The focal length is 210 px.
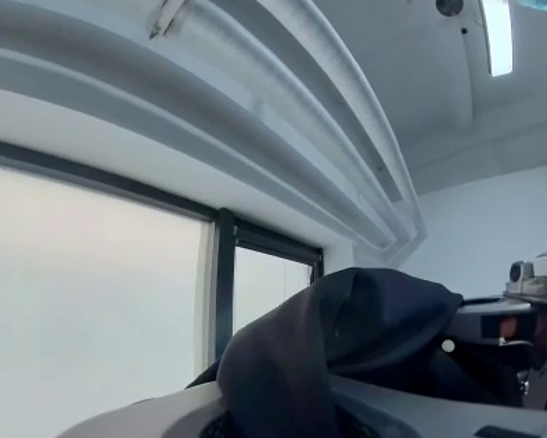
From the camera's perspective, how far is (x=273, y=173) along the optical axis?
108.7 cm

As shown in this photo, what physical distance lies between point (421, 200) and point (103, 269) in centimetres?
285.4

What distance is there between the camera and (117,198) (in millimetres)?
800

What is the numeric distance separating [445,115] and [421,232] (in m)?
1.433

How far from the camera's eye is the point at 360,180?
3.911 feet

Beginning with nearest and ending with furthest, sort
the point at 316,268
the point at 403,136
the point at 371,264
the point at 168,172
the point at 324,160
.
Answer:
the point at 168,172, the point at 324,160, the point at 316,268, the point at 371,264, the point at 403,136

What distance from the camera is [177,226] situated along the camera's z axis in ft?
3.174

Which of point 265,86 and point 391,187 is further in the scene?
point 391,187

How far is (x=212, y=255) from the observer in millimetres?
972

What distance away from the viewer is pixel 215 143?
85.1 centimetres

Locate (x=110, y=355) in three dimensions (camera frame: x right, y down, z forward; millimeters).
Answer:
(-622, 467, 550)

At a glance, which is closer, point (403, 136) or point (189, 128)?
point (189, 128)

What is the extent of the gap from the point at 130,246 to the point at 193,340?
1.628 ft

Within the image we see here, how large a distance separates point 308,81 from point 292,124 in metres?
1.043

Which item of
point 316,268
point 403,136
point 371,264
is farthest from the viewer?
point 403,136

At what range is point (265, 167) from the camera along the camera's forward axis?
41.44 inches

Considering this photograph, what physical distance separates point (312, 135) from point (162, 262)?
85.5cm

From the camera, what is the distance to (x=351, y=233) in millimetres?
1600

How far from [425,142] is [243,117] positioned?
2.589m

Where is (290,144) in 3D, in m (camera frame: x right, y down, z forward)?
(0.078, -0.358, 1.015)

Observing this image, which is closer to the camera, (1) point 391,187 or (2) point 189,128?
(2) point 189,128

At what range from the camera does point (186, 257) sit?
37.01 inches

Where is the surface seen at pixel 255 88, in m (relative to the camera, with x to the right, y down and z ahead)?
(-0.063, -0.463, 0.713)
